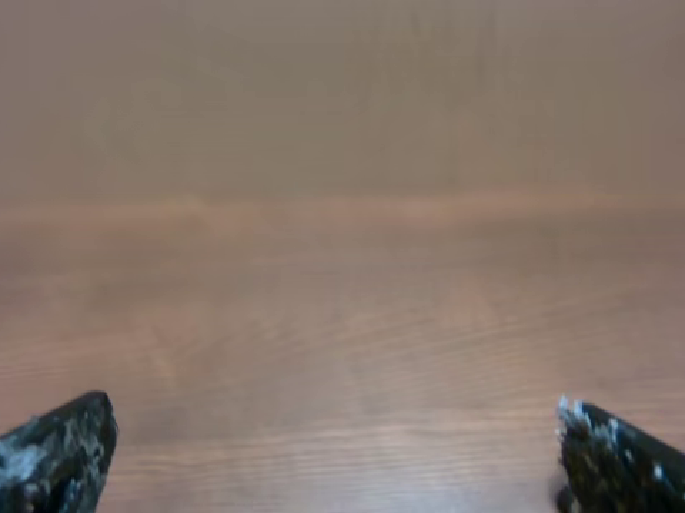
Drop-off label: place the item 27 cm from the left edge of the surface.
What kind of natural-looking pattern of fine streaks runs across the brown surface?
Woodgrain
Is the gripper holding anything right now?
No, there is nothing between its two open fingers.
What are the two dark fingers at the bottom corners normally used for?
Gripping
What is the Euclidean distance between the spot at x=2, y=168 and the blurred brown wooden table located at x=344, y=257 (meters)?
0.444 metres
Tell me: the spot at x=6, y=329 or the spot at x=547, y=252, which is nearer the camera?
the spot at x=6, y=329
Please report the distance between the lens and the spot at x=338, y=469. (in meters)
0.353 metres
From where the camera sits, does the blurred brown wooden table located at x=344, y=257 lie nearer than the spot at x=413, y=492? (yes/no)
no
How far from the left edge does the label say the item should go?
27 cm
